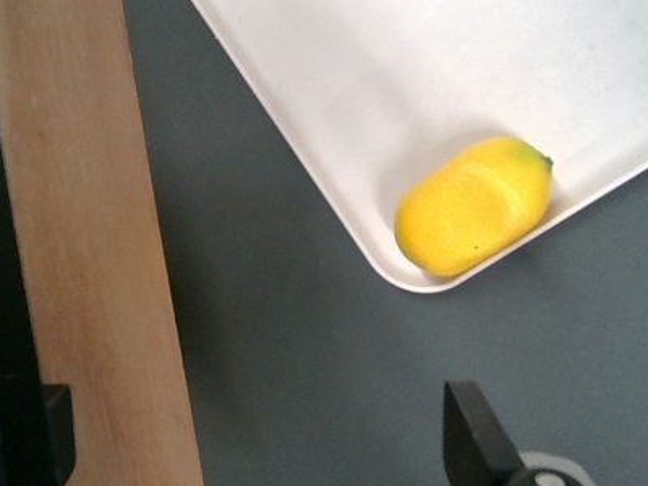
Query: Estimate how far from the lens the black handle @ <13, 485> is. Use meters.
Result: 0.109 meters
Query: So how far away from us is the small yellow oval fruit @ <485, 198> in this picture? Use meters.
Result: 0.287 meters
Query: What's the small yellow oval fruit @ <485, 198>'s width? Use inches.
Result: 1.8 inches
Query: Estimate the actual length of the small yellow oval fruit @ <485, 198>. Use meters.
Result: 0.080 meters
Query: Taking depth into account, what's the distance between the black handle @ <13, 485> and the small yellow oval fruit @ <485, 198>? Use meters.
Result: 0.229 meters
